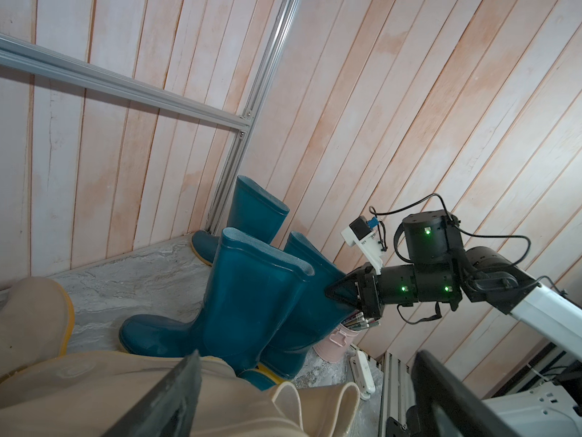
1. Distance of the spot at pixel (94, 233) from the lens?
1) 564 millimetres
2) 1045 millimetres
1)
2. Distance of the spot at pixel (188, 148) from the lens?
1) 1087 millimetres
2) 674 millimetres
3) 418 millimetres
2)
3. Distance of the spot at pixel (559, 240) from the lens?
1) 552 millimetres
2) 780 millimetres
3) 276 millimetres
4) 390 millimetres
1)
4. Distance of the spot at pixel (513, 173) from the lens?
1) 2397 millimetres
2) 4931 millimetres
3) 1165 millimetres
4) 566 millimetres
4)
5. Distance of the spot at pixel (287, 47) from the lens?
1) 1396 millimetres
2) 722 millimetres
2)
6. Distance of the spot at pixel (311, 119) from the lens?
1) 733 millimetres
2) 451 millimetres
1)
